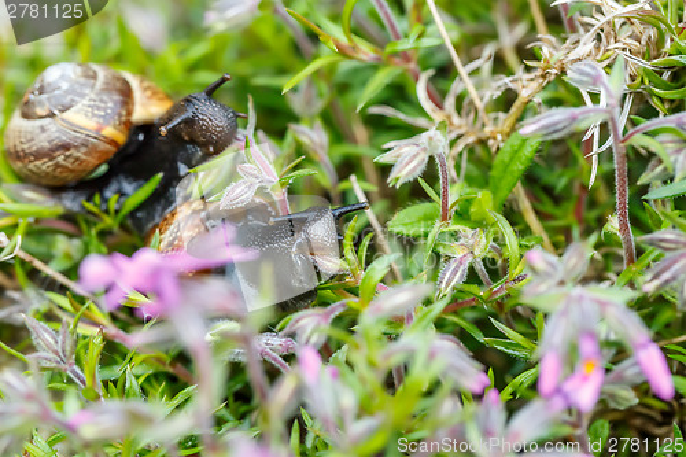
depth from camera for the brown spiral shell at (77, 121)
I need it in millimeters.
Its depth is about 138 mm.

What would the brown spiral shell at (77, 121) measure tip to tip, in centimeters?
I'd guess 2.2 cm.

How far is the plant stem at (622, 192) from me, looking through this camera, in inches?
I'd estimate 4.1 in.

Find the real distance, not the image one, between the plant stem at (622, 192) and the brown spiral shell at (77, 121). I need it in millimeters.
Around 75 mm.

